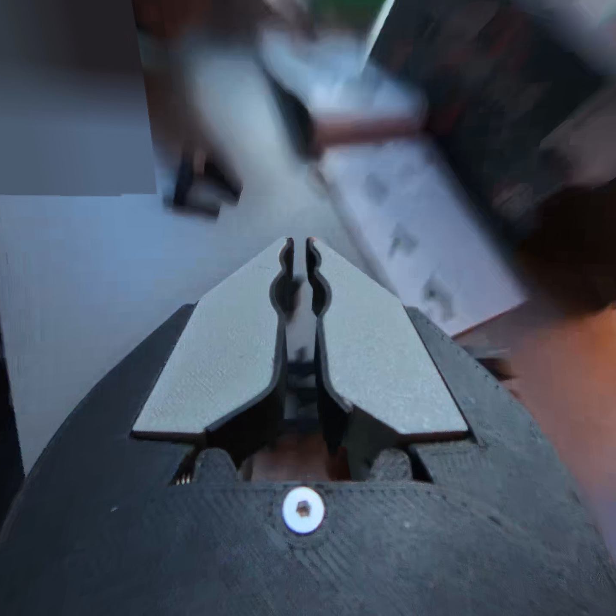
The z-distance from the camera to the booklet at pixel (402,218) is 290 millimetres.
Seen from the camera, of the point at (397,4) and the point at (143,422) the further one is the point at (397,4).
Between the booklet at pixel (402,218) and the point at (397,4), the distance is 219 millimetres.
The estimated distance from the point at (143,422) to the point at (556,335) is 335 millimetres.
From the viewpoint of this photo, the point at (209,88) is 278 millimetres away.
